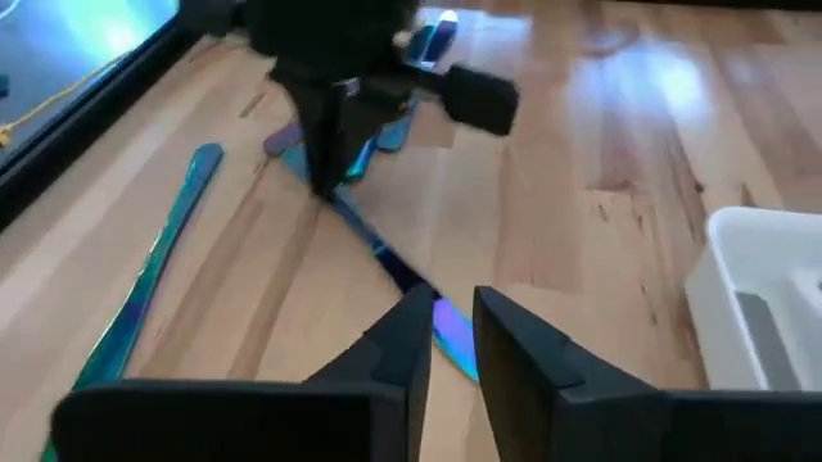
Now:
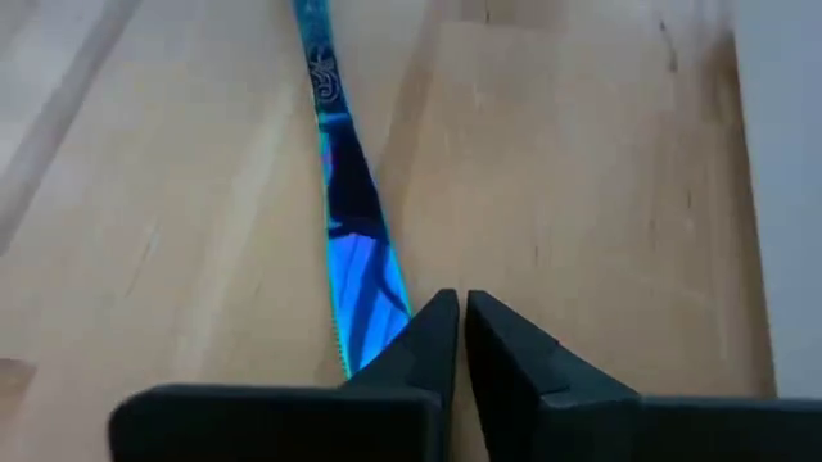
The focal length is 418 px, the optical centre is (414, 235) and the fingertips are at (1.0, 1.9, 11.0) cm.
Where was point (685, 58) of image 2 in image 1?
[661, 314]
